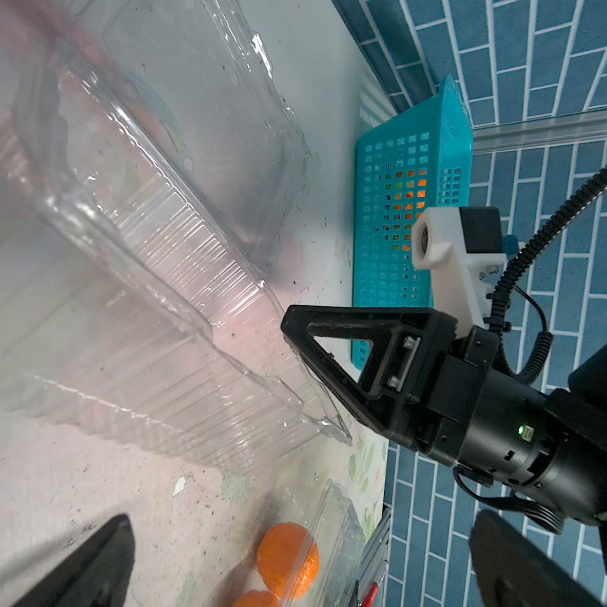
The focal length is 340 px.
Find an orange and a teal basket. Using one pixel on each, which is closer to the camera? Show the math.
Orange: pixel (285, 544), depth ≈ 31.5 cm
Teal basket: pixel (414, 152), depth ≈ 37.5 cm
Compare the depths: 31.5 < 37.5
Answer: orange
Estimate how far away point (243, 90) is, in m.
0.254
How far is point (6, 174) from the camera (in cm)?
14.2
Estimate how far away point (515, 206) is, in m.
0.650
